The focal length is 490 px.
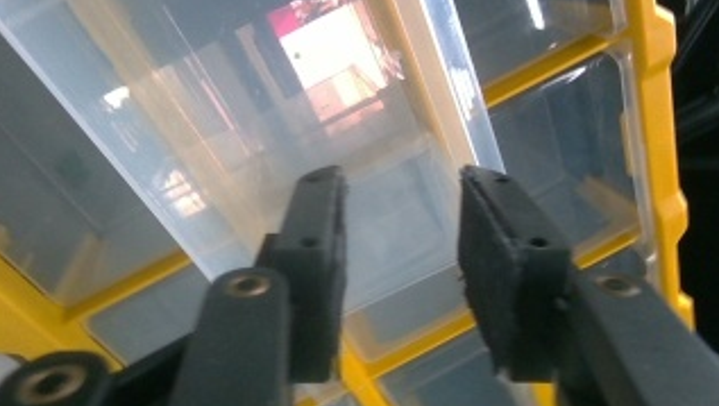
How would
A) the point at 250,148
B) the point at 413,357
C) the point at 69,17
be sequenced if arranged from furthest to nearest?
the point at 413,357
the point at 250,148
the point at 69,17

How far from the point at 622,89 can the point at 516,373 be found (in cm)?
18.1

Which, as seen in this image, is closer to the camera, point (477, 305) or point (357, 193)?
point (477, 305)

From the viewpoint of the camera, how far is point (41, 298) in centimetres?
20.7

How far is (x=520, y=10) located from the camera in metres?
0.199

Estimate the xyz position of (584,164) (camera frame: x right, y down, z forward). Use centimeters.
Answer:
(11.4, -2.0, 24.8)

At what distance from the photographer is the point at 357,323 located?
262 millimetres

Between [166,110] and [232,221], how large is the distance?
0.153 feet

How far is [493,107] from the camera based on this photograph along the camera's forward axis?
211 mm

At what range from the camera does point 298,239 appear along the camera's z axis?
8.7 centimetres

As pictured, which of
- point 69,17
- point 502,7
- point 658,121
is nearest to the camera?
point 69,17

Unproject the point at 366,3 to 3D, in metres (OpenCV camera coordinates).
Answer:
(0.002, -0.065, 0.156)

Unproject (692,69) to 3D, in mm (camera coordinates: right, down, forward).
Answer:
(1070, -430, 1550)

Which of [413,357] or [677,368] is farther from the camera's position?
[413,357]

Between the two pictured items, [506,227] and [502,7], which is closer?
[506,227]

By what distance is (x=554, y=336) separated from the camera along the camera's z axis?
83 mm

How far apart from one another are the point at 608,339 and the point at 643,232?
234 millimetres

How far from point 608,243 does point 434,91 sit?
16.1 centimetres

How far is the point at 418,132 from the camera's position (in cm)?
18.2

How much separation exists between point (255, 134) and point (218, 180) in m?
0.021

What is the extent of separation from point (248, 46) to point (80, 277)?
12.9 cm

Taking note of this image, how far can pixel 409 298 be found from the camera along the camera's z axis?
0.857 feet

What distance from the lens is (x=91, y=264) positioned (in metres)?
0.209
